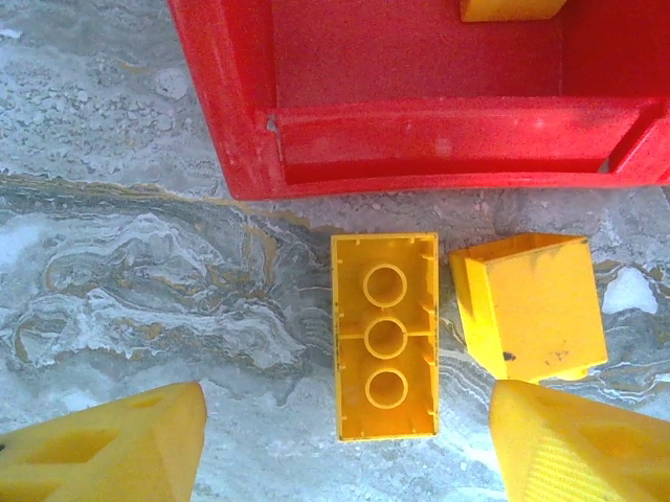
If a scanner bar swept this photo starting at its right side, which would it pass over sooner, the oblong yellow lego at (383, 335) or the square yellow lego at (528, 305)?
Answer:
the square yellow lego
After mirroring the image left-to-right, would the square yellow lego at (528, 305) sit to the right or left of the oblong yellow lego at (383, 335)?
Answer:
left
